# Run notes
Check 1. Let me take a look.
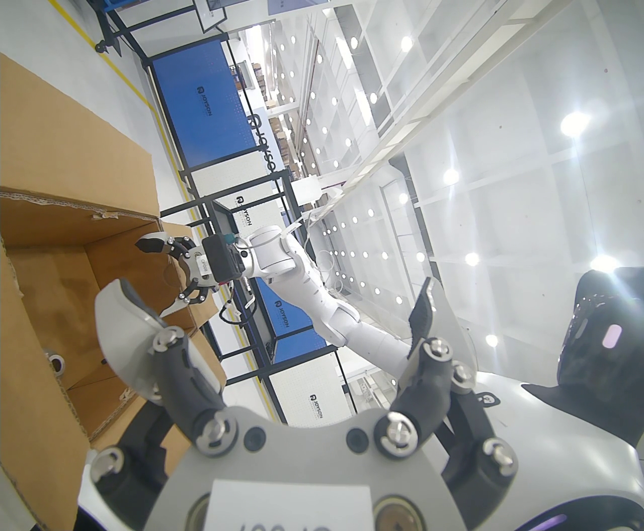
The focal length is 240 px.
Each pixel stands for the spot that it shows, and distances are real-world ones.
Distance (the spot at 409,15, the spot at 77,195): 15.6 ft
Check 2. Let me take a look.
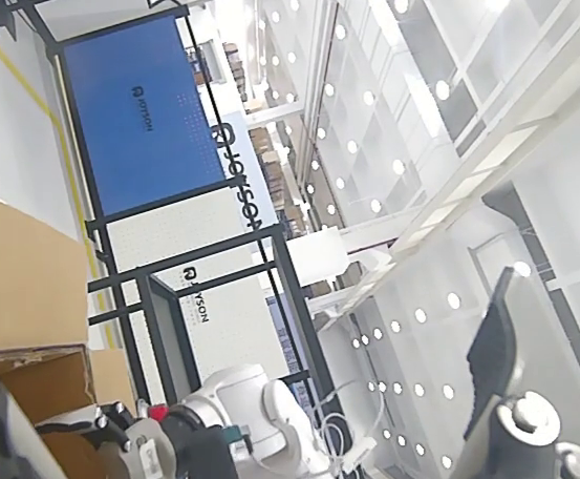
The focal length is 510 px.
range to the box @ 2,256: 1.3 ft
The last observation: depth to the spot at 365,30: 17.5 ft
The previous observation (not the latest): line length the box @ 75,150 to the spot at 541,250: 14.6 ft
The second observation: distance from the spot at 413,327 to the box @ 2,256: 20.9 ft
